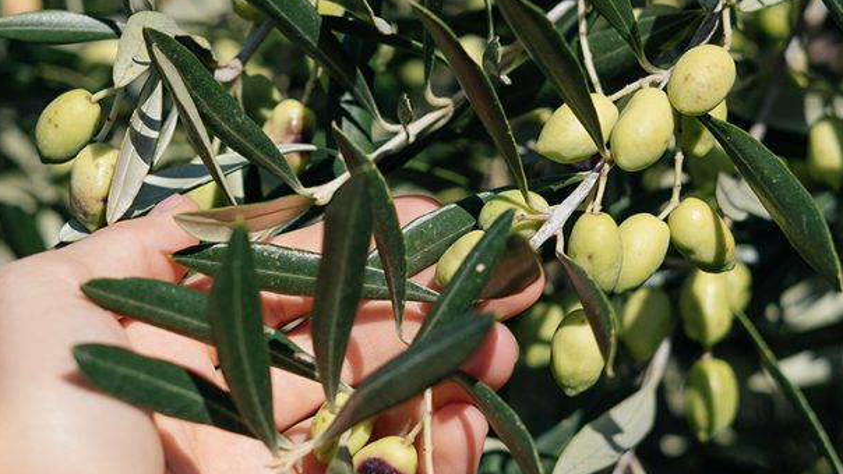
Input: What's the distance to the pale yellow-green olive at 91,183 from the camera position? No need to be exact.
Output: About 46 centimeters
